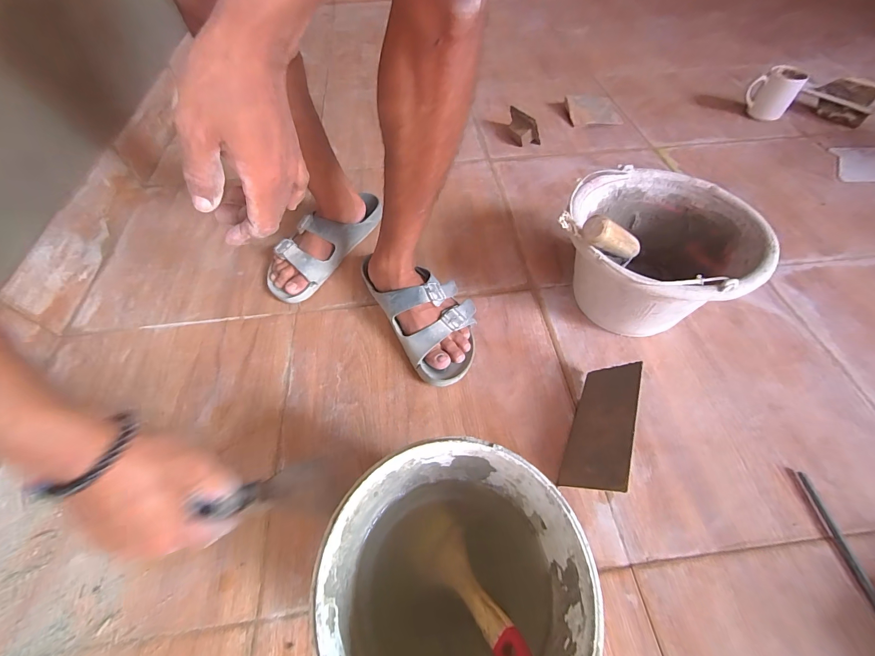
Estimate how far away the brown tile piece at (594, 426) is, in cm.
45.1
